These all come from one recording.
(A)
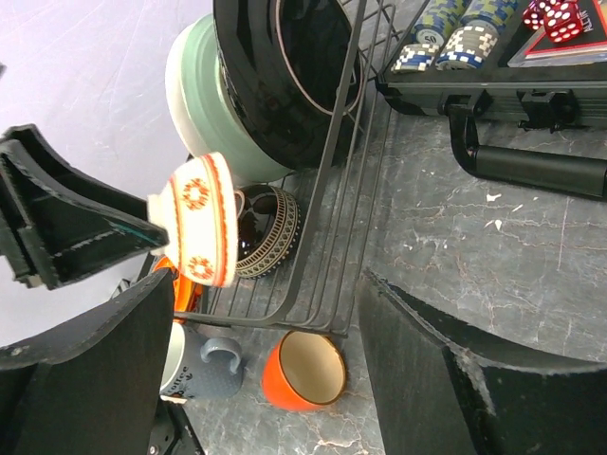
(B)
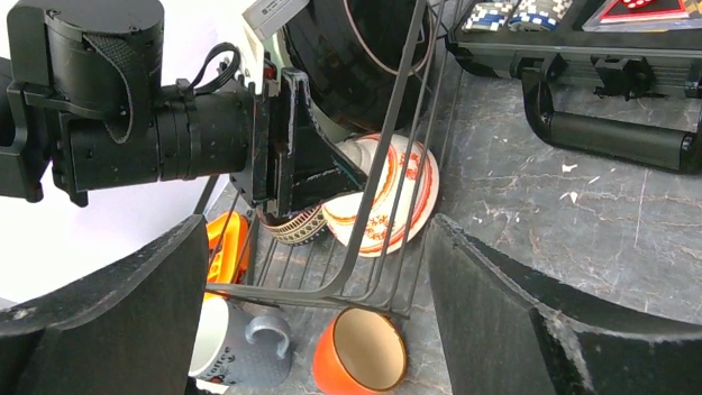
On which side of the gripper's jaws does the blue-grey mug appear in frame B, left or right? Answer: left
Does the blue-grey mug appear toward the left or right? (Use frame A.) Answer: left
